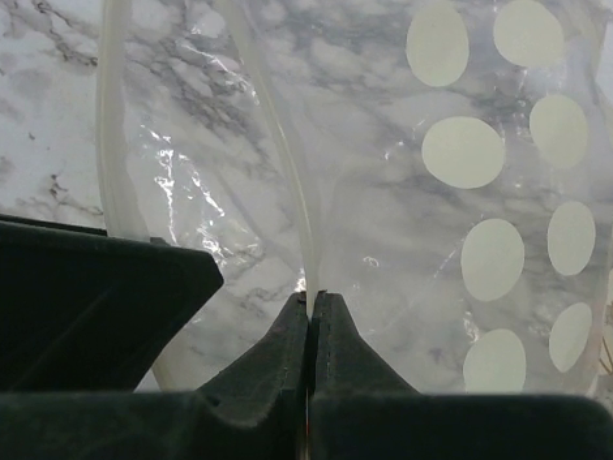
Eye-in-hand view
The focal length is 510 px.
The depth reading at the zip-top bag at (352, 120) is 333 mm.
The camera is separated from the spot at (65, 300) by 121 mm.
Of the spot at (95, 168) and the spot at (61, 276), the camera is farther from the spot at (95, 168).
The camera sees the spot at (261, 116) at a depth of 341 mm.
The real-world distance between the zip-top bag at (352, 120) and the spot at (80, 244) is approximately 237 mm.
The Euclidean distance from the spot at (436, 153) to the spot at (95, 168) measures 220 mm.
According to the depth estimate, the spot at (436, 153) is 323 mm from the camera.
